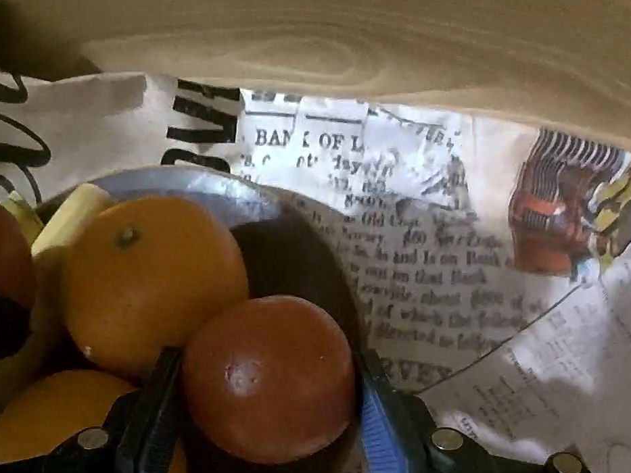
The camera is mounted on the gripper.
[request] Would it be a mistake to describe the small dark reddish fruit at (268, 370) as being to the left of the large orange at (155, 266) in this photo?
1: yes 2: no
[reply] 1
[request] If this photo were printed on thin paper and held up to a light, would the large orange at (155, 266) look to the right or left of the small dark reddish fruit at (268, 370) when seen from the front?
1: left 2: right
[reply] 1
